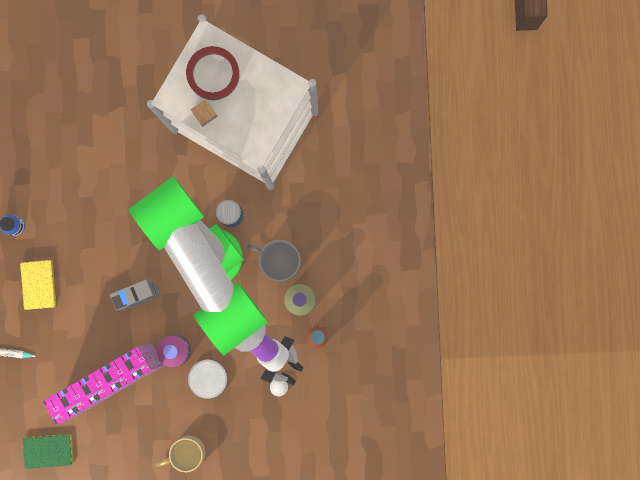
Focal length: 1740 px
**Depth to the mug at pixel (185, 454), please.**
roughly 3.82 m

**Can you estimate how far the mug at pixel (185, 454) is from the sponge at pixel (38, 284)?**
roughly 0.49 m

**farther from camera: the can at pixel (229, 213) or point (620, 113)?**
point (620, 113)

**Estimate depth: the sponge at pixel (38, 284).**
roughly 3.81 m

